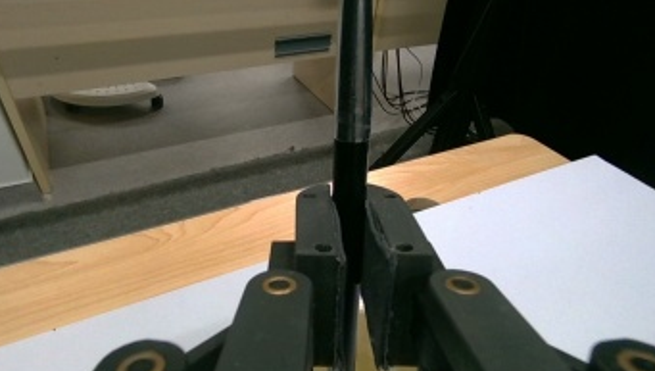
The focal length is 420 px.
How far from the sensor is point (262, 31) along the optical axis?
4.352 feet

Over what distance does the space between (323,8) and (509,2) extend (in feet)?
1.854

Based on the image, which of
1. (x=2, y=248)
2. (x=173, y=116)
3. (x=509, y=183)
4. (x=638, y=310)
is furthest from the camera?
(x=173, y=116)

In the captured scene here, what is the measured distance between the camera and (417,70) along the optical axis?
1.903 m

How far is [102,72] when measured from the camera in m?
1.154

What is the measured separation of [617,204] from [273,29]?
1.134 meters

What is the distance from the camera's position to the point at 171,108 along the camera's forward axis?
1740mm

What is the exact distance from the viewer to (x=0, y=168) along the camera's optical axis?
3.706 feet

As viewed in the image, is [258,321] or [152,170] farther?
[152,170]

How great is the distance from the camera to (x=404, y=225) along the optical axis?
0.089 m

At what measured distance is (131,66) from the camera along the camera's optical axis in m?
1.187

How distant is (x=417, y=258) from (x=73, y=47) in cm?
128.4

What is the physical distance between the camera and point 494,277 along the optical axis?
35.5 centimetres

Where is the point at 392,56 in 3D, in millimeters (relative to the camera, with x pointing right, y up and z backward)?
(274, 545, -1795)

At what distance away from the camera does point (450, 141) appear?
1.541 meters

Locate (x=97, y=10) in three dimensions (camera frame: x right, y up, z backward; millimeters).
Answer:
(-606, 461, -1060)

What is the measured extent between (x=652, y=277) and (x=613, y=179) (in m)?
0.155

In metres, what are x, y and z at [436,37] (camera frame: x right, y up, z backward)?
(0.434, 0.590, -1.700)

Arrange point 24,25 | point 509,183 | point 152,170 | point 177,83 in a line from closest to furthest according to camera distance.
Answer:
point 509,183 < point 24,25 < point 152,170 < point 177,83

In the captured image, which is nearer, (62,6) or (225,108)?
(62,6)

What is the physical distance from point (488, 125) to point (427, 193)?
3.640 ft

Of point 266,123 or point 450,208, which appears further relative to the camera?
point 266,123

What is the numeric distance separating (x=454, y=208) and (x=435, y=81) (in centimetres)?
113.0
